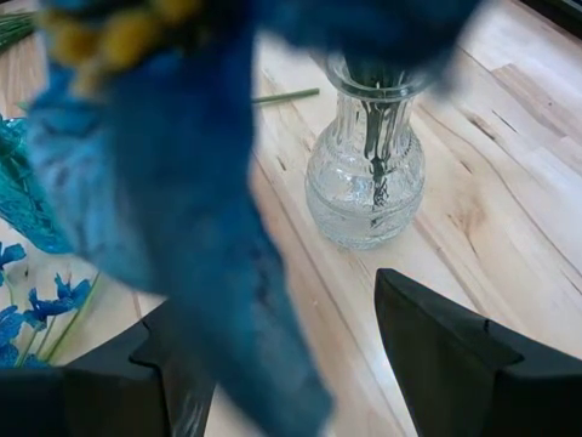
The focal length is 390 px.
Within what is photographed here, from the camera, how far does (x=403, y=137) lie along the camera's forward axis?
22.4cm

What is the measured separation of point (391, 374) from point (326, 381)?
3.9 cm

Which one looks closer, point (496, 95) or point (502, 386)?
point (502, 386)

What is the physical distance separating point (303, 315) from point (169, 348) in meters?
0.204

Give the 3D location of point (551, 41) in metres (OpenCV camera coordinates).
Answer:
(0.249, -0.170, 0.390)

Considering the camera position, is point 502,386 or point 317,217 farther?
point 317,217

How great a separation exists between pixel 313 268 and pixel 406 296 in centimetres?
19.2

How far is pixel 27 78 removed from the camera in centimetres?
42.2

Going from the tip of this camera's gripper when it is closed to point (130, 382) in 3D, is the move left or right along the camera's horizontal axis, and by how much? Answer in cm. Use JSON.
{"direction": "left", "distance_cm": 2.4}

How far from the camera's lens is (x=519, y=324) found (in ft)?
0.820

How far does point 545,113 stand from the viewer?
0.342 meters

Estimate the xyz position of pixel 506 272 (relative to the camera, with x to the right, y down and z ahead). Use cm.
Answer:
(14.3, 3.6, 26.9)

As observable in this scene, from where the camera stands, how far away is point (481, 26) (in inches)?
16.21

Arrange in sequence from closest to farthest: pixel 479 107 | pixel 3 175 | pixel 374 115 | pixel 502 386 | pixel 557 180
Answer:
pixel 502 386 → pixel 374 115 → pixel 3 175 → pixel 557 180 → pixel 479 107

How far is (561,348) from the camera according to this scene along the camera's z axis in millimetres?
241

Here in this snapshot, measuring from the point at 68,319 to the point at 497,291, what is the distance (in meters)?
0.291

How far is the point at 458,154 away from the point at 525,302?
0.126 metres

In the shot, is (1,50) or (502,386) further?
(1,50)

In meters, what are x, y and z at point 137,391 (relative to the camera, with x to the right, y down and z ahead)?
(-0.020, 0.023, 0.050)

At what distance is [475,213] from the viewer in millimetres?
295

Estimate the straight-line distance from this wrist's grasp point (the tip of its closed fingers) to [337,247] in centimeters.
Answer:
18.0

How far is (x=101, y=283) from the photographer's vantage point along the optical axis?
11.06 inches

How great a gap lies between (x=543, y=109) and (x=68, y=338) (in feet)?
1.362

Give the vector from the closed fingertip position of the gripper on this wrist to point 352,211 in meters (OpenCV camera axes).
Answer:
(0.034, -0.023, 0.137)

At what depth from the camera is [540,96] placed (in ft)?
1.157

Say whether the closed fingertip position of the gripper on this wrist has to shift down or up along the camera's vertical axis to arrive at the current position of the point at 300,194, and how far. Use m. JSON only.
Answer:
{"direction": "up", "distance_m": 0.037}

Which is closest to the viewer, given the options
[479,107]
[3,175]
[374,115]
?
[374,115]
